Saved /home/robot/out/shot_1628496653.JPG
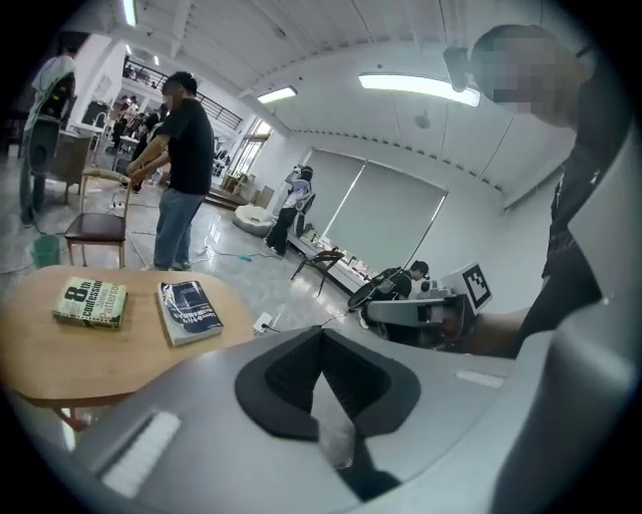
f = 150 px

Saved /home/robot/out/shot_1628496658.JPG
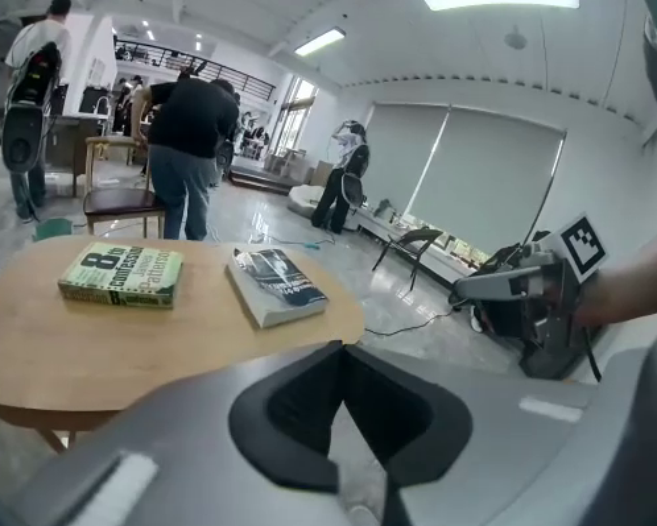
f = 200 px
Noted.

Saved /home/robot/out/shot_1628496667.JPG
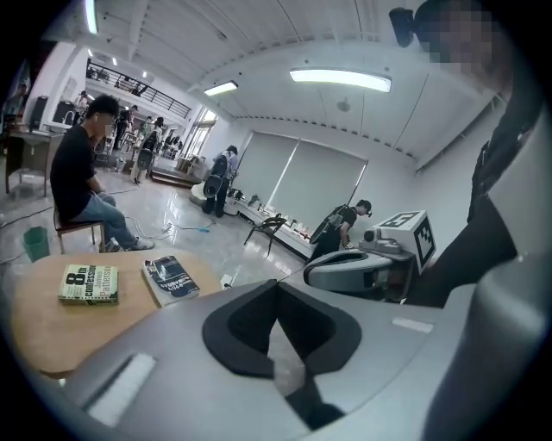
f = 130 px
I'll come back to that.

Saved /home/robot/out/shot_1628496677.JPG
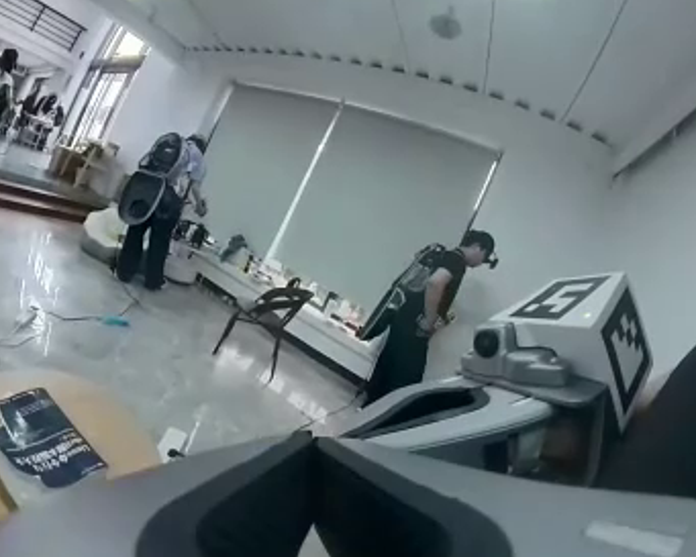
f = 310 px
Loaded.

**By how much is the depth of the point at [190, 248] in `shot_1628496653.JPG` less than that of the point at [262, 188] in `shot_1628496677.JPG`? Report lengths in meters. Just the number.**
2.06

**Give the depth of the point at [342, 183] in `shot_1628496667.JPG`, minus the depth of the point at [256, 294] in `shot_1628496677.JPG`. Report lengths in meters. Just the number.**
-0.53

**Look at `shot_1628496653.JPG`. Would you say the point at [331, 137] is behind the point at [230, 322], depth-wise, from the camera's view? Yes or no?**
yes

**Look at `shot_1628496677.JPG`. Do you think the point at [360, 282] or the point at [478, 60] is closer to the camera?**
point at [478, 60]

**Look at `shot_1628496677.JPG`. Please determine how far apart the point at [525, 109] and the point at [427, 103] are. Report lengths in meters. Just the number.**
0.95

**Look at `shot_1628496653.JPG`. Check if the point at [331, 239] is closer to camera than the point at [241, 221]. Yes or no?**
no

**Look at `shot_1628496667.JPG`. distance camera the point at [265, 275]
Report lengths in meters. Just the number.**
1.68

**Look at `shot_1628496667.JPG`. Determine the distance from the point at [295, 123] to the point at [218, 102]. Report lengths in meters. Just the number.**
2.58

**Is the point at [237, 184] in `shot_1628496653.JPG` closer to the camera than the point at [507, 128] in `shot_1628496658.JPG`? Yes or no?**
no

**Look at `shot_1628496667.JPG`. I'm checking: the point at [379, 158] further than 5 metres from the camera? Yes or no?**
no

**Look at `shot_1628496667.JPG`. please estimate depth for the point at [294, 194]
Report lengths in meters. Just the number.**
3.19

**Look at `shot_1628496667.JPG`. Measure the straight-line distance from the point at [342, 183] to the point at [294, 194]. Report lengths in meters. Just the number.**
1.17

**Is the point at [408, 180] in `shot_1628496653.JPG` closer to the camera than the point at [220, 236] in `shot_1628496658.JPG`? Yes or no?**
no

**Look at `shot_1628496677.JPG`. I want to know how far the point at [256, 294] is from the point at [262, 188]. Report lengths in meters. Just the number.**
1.28

